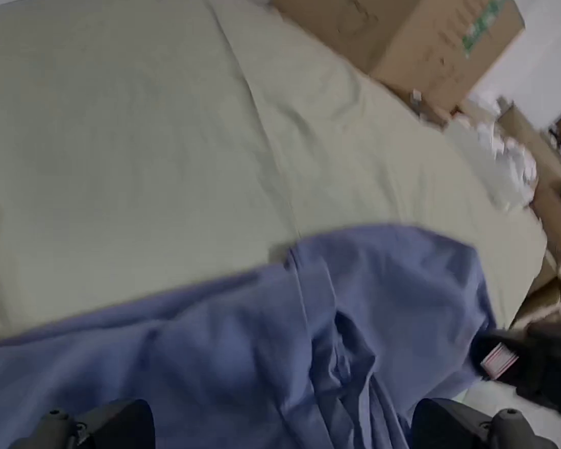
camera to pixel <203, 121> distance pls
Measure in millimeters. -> approx. 269 millimeters
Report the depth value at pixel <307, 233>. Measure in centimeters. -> approx. 23.2 centimeters
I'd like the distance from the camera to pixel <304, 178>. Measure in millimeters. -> approx. 273 millimeters
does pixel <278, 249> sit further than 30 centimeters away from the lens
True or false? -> false
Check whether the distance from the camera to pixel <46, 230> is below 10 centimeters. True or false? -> false
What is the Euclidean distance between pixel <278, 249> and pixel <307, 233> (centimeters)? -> approx. 3.3 centimeters
